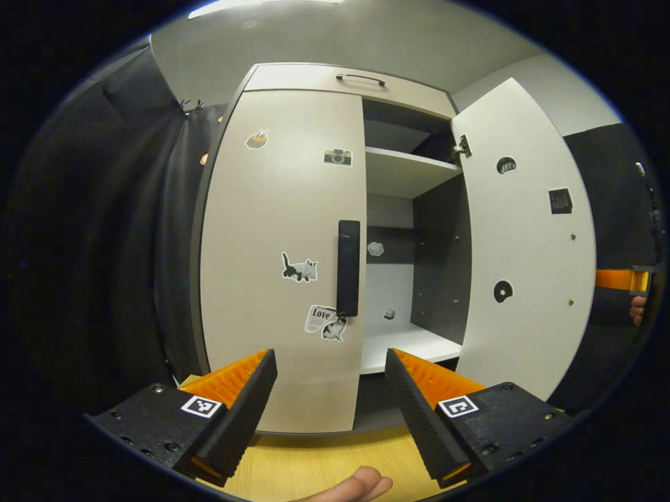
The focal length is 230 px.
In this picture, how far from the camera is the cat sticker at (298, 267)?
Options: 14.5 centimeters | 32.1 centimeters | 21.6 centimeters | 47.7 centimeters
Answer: 32.1 centimeters
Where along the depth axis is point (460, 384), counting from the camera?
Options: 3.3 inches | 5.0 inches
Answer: 3.3 inches
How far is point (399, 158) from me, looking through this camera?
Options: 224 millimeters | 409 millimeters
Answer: 409 millimeters
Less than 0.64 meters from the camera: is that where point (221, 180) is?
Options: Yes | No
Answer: Yes
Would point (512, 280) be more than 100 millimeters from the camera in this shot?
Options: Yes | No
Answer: Yes
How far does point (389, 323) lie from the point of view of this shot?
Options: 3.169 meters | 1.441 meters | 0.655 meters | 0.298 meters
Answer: 0.655 meters
